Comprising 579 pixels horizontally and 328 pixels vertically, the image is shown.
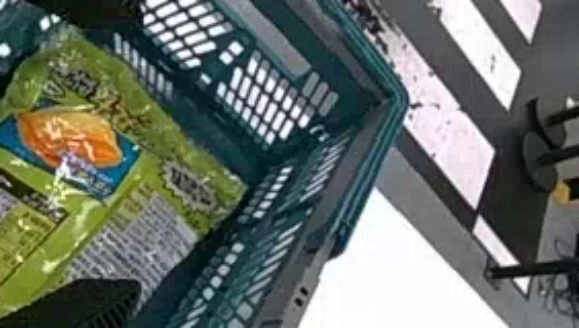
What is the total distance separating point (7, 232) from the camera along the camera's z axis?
23.3cm

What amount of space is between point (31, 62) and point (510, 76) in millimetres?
2574

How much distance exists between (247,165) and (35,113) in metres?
0.165

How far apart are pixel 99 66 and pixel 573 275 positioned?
8.152ft

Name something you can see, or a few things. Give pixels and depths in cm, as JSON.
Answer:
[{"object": "green bag", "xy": [93, 208], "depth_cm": 26.3}, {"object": "basket", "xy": [345, 85], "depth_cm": 29.0}]

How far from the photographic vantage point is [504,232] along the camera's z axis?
1939mm

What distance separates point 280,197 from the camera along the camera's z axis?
1.016 ft

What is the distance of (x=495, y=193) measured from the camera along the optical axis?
6.536 ft

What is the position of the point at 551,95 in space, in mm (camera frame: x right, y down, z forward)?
(1620, -427, 2667)

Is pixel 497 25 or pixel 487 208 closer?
pixel 487 208

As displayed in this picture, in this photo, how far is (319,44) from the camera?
274mm

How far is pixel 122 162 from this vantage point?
0.933ft

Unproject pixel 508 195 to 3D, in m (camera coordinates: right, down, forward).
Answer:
(1.026, 0.149, 2.046)

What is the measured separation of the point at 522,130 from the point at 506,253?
76.6 centimetres

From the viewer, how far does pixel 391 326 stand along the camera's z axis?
0.428 m

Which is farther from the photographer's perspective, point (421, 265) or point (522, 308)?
point (522, 308)

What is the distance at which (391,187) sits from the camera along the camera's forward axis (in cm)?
159.4

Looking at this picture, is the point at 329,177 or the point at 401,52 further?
the point at 401,52
